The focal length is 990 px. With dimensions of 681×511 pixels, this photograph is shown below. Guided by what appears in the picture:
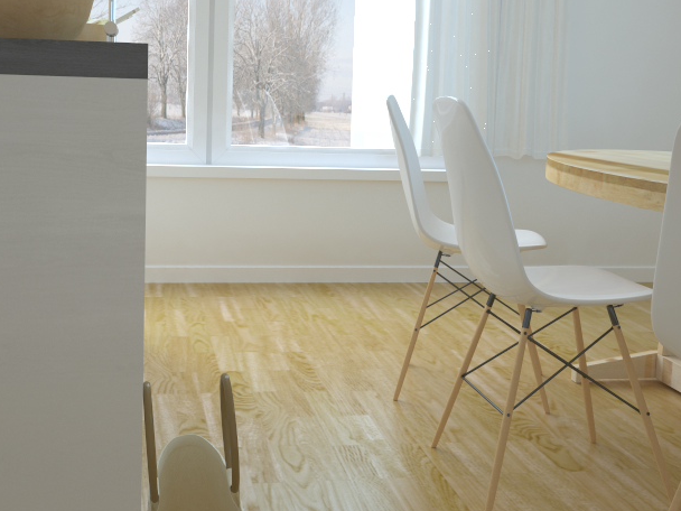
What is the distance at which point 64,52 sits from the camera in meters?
1.07

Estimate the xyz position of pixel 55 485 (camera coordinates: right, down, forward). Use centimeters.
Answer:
(-33, 27, 115)

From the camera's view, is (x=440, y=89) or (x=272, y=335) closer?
(x=272, y=335)

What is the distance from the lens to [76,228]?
1.11 meters

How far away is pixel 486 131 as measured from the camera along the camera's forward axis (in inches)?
181

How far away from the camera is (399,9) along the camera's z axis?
4.68 metres

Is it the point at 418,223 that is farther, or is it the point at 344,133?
the point at 344,133

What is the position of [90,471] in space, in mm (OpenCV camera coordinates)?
(-291, 250, 1160)

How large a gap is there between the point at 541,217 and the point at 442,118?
2.73 metres

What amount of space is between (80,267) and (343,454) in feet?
4.97

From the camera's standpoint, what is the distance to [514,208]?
4866mm

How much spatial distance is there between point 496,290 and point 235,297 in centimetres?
220

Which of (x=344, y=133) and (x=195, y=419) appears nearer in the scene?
(x=195, y=419)

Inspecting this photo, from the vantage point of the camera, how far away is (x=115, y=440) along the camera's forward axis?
45.7 inches

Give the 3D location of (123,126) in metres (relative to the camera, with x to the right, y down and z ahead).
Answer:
(-0.24, -0.15, 1.10)

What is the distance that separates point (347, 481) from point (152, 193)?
2.46 meters

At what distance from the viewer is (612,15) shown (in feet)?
15.7

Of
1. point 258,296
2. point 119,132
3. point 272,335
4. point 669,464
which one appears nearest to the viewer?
point 119,132

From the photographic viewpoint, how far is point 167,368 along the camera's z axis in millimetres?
3207

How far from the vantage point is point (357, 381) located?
3.15m

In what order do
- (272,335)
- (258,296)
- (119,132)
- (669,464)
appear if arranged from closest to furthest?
(119,132) → (669,464) → (272,335) → (258,296)

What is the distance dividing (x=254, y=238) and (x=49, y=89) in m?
3.55

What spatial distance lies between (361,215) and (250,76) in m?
0.84
